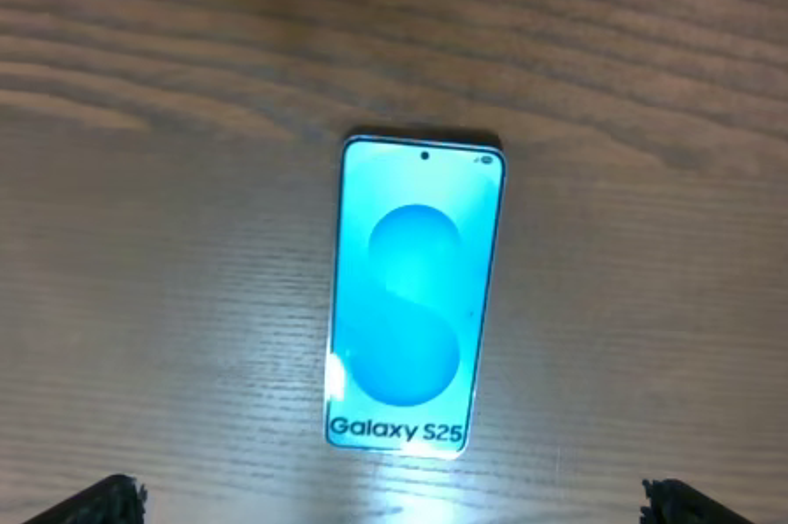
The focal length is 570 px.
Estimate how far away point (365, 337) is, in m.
0.259
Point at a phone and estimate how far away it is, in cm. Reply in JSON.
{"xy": [418, 181], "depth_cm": 23.9}
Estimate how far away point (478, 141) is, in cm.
24.3
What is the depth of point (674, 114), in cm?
24.4
